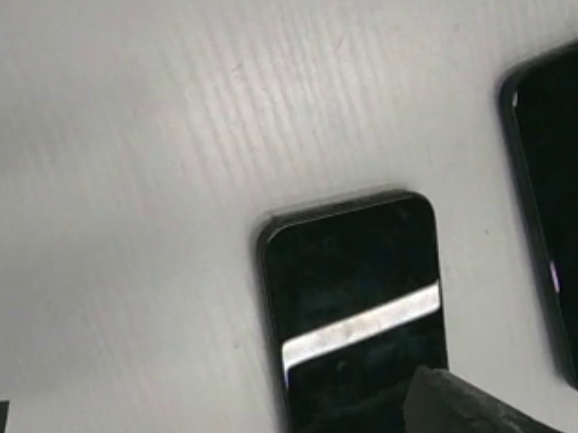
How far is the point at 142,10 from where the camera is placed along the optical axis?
237 millimetres

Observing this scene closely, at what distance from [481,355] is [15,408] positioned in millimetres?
187

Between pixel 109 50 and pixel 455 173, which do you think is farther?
pixel 455 173

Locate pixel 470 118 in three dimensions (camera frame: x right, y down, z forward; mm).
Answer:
(67, -36, 282)

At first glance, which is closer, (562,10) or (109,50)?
(109,50)

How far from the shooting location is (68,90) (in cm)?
23.4

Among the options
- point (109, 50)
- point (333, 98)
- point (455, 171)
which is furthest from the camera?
point (455, 171)

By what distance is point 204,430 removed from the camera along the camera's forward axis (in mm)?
270

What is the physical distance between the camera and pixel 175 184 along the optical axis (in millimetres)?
250

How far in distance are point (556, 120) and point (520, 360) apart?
9.9cm

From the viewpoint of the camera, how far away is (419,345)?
11.37 inches

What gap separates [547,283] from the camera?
303 mm

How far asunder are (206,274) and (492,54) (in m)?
0.132

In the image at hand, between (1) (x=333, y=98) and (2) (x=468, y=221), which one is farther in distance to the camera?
(2) (x=468, y=221)

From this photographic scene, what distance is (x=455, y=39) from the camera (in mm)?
275

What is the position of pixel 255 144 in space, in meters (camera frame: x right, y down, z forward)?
(-0.012, -0.025, 0.257)

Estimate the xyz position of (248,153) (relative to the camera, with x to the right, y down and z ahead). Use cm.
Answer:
(-1.5, -2.2, 25.7)

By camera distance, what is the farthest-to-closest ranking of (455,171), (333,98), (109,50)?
(455,171) > (333,98) > (109,50)

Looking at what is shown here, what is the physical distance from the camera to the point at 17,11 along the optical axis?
0.225 metres

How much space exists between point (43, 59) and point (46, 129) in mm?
22

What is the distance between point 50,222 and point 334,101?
10.8cm

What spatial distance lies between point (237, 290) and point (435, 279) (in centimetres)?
7.9

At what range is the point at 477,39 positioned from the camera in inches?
10.92
